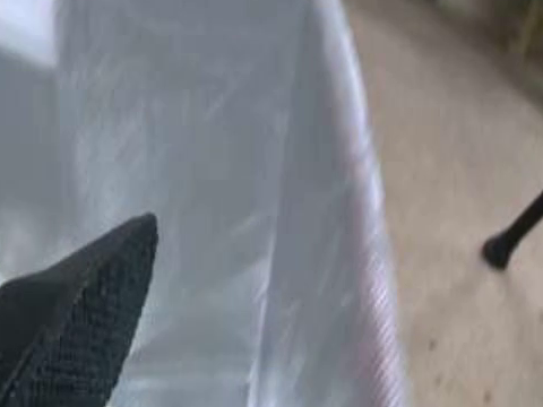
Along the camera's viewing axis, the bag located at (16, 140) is 25.5 cm out.
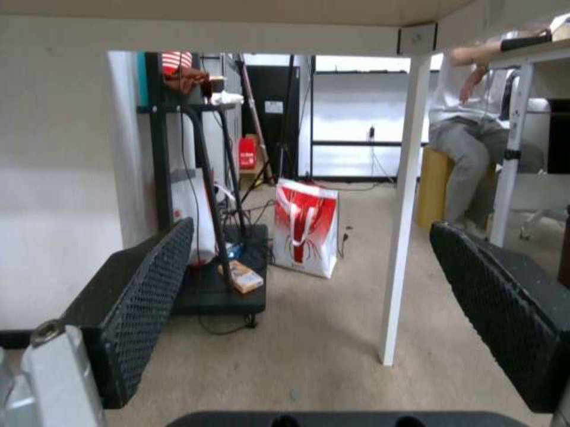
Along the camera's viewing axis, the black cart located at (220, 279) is 112.7 cm out.
